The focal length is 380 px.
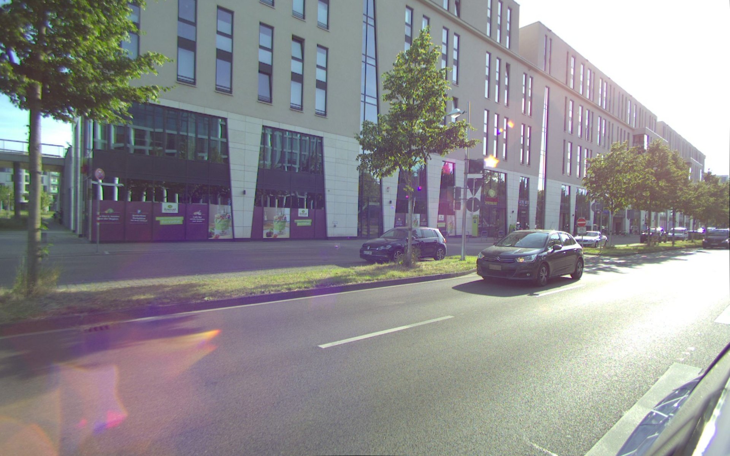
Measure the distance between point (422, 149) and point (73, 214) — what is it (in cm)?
2558

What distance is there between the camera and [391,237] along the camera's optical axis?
49.6 ft

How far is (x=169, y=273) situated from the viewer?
36.7 ft

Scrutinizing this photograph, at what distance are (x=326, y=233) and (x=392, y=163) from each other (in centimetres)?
1356

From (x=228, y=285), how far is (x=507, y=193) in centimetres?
3916

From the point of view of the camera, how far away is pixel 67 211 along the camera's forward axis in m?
30.2

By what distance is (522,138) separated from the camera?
143 feet

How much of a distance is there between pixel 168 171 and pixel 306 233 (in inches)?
358

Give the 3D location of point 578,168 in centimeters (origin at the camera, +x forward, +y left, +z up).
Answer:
(5440, -3154, 764)

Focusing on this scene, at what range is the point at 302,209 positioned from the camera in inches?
981

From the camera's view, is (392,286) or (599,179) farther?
(599,179)

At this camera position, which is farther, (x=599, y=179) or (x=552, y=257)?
(x=599, y=179)

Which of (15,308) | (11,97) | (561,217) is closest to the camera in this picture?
(15,308)

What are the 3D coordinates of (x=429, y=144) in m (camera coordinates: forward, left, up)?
(12.14, -2.22, 2.44)

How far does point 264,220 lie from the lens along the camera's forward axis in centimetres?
2326

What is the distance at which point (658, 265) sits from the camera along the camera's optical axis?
1613 cm

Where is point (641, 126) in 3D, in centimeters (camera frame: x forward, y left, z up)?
(7087, -5276, 1753)

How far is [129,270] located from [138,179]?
9.11 metres

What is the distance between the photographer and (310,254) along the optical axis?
17.3 metres

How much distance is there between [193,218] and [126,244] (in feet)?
11.3

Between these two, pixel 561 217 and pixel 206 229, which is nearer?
pixel 206 229

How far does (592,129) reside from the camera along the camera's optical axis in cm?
5730

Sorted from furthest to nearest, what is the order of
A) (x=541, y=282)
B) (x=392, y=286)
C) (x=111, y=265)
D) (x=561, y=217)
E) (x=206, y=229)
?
(x=561, y=217)
(x=206, y=229)
(x=111, y=265)
(x=541, y=282)
(x=392, y=286)
